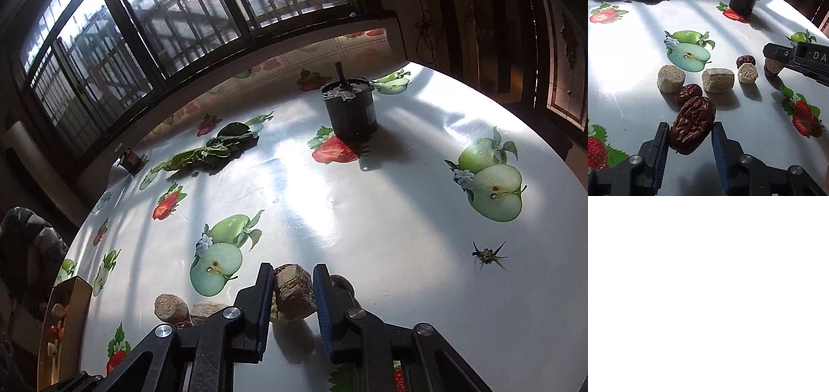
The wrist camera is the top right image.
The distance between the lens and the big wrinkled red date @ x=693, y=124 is five inches.
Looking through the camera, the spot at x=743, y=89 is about eight inches away.
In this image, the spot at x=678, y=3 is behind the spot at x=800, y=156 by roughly five inches.
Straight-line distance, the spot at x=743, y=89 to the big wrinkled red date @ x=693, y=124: four inches.
